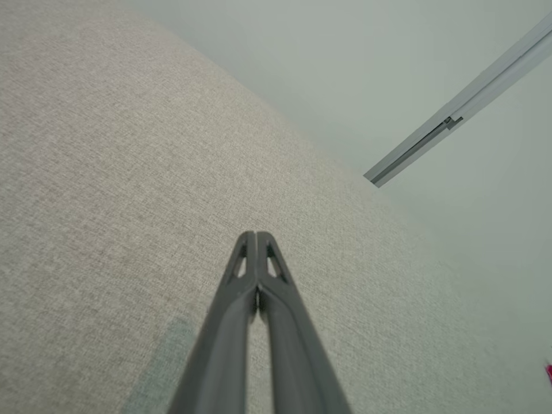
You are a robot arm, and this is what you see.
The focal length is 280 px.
- depth at pixel column 316, row 96: 62 centimetres
- measured depth of pixel column 178, row 303: 15 centimetres
- pixel column 7, row 103 observed depth: 15 centimetres
- pixel column 318, row 287 depth: 21 centimetres
- real distance pixel column 7, row 97 to pixel column 318, row 287: 24 centimetres
